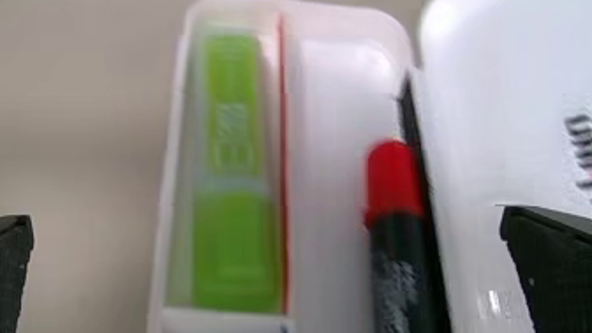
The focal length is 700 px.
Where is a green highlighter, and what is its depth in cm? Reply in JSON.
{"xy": [236, 275], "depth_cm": 20.7}
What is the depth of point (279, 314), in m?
0.204
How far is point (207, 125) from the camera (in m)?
0.240
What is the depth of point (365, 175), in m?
0.238
